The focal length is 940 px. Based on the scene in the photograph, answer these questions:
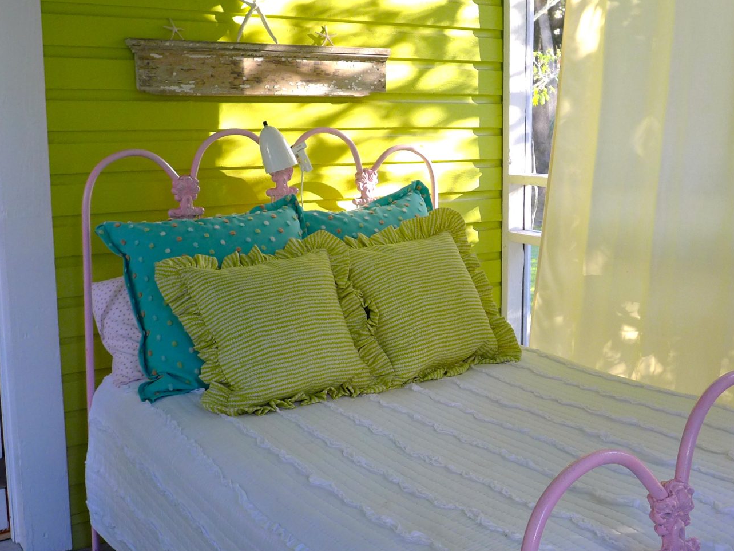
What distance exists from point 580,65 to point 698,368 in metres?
1.14

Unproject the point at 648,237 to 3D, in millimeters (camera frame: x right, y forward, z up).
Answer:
(939, 3101, 125)

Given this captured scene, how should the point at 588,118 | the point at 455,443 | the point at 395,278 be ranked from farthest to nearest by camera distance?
the point at 588,118 → the point at 395,278 → the point at 455,443

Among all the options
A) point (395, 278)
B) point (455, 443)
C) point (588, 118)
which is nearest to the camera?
point (455, 443)

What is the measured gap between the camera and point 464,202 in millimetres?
3846

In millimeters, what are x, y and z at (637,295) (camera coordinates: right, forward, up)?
(917, 3157, -67)

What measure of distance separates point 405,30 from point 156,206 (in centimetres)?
120

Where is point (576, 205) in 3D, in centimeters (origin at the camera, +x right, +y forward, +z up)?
(76, 339, 25)

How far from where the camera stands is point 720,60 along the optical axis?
2.83 metres

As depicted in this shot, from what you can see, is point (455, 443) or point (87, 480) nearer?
point (455, 443)

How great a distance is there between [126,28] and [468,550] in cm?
209

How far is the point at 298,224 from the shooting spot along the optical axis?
9.53 feet

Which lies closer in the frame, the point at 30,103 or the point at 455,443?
the point at 455,443

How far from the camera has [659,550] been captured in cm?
149

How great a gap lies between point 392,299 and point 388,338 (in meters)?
0.11

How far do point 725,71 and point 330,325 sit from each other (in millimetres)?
1439

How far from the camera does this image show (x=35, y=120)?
287 centimetres

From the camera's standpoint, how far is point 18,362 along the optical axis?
295 cm

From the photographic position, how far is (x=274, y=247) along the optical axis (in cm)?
280

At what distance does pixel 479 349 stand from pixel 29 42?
1604 mm

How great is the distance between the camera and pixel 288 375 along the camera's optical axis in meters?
2.43

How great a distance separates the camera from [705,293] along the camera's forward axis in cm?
292

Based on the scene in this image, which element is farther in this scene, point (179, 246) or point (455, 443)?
point (179, 246)
